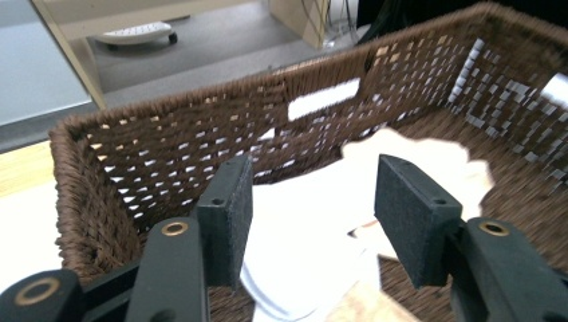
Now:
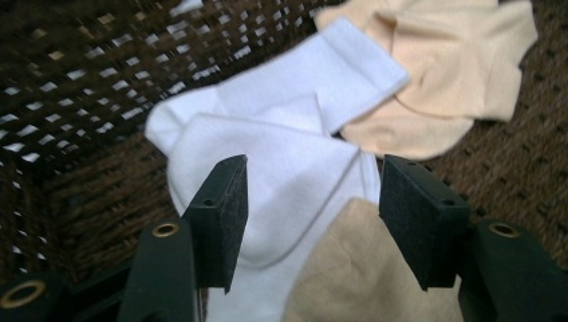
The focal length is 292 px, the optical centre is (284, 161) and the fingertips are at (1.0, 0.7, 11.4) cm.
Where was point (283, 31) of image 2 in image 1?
[319, 153]
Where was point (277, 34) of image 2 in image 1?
[315, 154]
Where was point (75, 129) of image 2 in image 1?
[168, 195]
